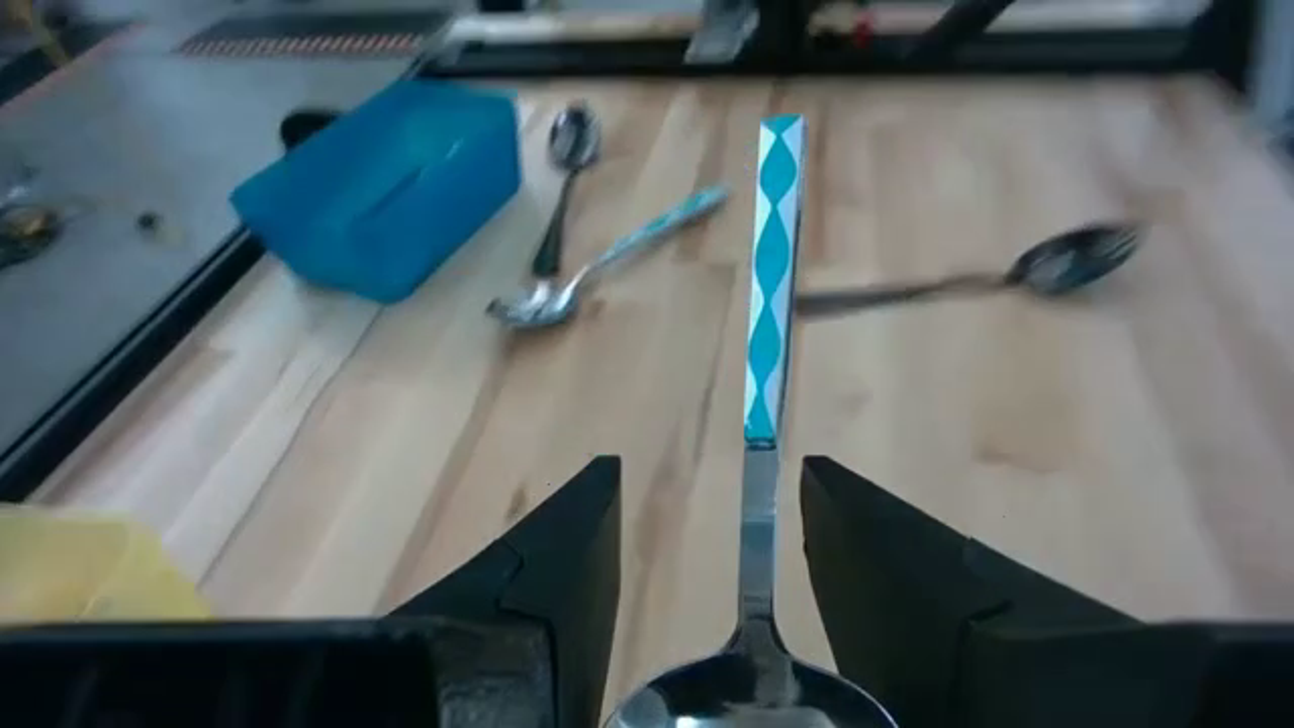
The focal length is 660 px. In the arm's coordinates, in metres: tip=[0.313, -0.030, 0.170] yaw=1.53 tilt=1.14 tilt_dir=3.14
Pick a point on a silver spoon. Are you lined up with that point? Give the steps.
Silver spoon: pixel (540, 312)
Going straight down, the gripper lands: below the picture
Offset right in the picture ~ -0.091 m
Offset up in the picture ~ 0.243 m
Picture right, in the arm's axes = (cos(yaw), sin(yaw)) = (cos(1.53), sin(1.53)) = (0.041, 0.999)
Picture up, in the arm's axes = (-sin(yaw), cos(yaw)) = (-0.999, 0.041)
Move = offset right * picture right + offset up * picture up = -0.091 * (0.041, 0.999) + 0.243 * (-0.999, 0.041) = (-0.246, -0.081) m
New position = tip + move = (0.313, -0.030) + (-0.246, -0.081) = (0.067, -0.111) m
Distance to move = sqrt((-0.246)**2 + (-0.081)**2) = 0.259 m
Lined up (within 0.02 m)? 0.259 >= 0.02, so no
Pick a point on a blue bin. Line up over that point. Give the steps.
Blue bin: pixel (356, 249)
Going straight down, the gripper lands: below the picture
Offset right in the picture ~ -0.203 m
Offset up in the picture ~ 0.272 m
Picture right, in the arm's axes = (cos(yaw), sin(yaw)) = (cos(1.53), sin(1.53)) = (0.041, 0.999)
Picture up, in the arm's axes = (-sin(yaw), cos(yaw)) = (-0.999, 0.041)
Move = offset right * picture right + offset up * picture up = -0.203 * (0.041, 0.999) + 0.272 * (-0.999, 0.041) = (-0.280, -0.192) m
New position = tip + move = (0.313, -0.030) + (-0.280, -0.192) = (0.033, -0.222) m
Distance to move = sqrt((-0.280)**2 + (-0.192)**2) = 0.340 m
Lined up to begin with (within 0.02 m)? 0.340 >= 0.02, so no
